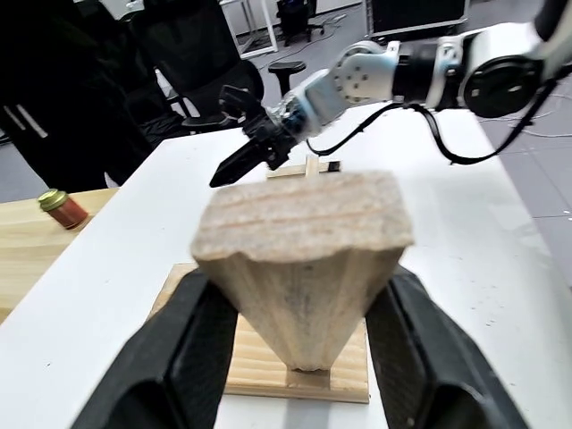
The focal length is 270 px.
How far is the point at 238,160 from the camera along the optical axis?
1.130ft

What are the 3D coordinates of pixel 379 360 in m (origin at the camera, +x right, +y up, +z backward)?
(0.024, -0.035, -0.075)

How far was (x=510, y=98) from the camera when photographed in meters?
0.26

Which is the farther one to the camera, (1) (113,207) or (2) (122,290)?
(1) (113,207)

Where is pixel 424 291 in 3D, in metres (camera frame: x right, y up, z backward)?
(0.034, -0.015, -0.070)

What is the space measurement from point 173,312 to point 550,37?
13.97 inches

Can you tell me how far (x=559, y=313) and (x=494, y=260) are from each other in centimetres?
6.5

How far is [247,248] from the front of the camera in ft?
0.20

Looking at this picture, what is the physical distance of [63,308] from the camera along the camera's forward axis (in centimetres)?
35.0

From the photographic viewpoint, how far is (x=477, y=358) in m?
0.06

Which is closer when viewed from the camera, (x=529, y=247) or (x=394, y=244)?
(x=394, y=244)

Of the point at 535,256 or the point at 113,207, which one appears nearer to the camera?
the point at 535,256

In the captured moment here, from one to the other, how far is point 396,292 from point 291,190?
0.04 m

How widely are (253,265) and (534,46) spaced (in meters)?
0.33

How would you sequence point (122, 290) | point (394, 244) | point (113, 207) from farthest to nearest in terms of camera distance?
point (113, 207) → point (122, 290) → point (394, 244)

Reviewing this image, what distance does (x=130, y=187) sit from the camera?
528mm

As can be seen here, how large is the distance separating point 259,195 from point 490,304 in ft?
0.86

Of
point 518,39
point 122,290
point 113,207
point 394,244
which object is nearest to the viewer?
point 394,244

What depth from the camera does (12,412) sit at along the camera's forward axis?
0.882 feet

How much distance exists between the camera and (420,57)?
277 millimetres

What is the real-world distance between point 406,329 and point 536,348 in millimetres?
236

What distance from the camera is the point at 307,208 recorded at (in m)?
0.07

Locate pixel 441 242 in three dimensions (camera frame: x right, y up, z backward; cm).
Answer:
(16.0, -0.9, -29.6)
